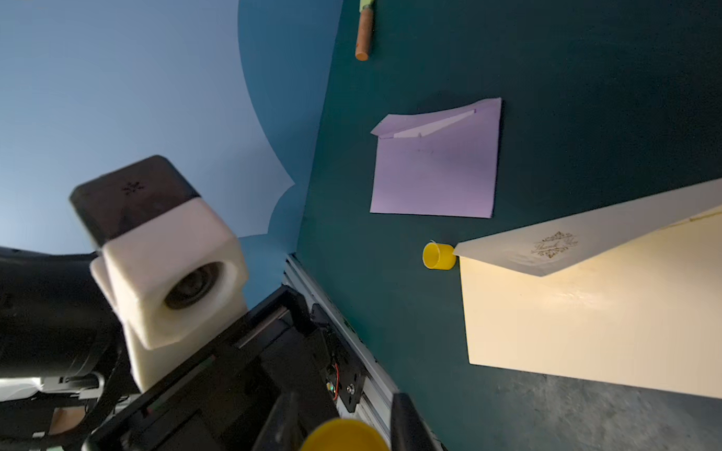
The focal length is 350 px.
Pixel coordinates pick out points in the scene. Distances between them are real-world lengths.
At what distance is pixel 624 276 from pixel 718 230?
0.053 meters

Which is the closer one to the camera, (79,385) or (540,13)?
(79,385)

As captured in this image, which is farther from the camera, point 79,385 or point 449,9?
point 449,9

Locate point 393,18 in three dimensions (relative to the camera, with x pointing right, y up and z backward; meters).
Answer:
(0.047, 0.294, -0.534)

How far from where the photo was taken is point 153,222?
0.321 ft

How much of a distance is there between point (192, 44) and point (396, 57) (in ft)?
1.256

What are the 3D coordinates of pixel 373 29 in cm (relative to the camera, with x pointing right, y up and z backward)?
(1.9, 30.8, -58.7)

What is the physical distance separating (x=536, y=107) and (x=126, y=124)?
64.8cm

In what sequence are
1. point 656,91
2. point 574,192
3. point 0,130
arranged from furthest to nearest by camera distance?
point 0,130 → point 574,192 → point 656,91

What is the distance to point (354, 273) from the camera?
556mm

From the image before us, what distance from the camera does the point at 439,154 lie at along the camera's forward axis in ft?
1.366

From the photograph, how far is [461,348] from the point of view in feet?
1.193

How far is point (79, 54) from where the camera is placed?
547mm

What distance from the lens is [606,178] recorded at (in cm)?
26.8

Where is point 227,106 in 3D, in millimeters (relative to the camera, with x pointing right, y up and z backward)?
(-264, 219, -665)

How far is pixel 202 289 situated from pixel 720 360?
0.893ft

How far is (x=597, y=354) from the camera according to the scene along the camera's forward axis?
261 mm

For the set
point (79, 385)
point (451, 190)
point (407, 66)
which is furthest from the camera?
point (407, 66)

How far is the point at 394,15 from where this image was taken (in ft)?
1.754

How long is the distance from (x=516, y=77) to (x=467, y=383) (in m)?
0.275

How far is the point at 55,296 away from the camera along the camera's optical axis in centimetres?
14.8

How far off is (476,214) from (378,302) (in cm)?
19.3

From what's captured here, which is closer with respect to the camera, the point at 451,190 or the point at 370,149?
the point at 451,190
